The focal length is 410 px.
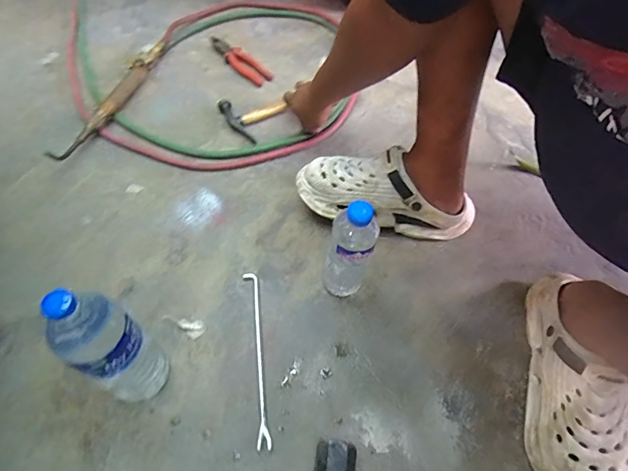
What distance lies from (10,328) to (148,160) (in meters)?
0.354

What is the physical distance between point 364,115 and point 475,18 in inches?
14.79

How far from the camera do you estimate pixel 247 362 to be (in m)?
0.597

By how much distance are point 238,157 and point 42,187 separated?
35.3cm

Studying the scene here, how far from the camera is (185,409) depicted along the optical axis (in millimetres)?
564

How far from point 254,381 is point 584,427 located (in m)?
0.424

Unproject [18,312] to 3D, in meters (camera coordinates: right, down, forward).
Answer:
(-0.446, 0.116, 0.624)

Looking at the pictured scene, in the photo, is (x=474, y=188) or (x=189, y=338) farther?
(x=474, y=188)

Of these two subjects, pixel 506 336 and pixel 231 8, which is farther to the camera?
pixel 231 8

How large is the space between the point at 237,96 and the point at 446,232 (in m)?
0.520

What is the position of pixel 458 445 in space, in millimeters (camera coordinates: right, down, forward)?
(193, 281, 554)

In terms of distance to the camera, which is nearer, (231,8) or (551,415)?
(551,415)

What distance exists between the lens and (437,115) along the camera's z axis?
0.610 meters

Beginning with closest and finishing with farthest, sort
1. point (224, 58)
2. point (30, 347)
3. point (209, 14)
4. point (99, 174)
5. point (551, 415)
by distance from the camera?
point (551, 415) < point (30, 347) < point (99, 174) < point (224, 58) < point (209, 14)

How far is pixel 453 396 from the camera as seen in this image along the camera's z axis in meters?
0.586

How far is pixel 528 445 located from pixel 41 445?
632 mm

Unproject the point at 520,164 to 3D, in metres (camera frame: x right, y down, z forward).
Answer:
(0.409, -0.141, 0.820)

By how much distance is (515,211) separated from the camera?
29.99 inches

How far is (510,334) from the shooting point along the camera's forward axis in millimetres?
637

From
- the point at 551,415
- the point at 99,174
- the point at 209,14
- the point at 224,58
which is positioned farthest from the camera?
the point at 209,14

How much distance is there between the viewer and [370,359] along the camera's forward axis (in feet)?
2.003

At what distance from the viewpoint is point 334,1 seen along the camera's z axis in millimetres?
1054

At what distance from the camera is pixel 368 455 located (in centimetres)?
54.3
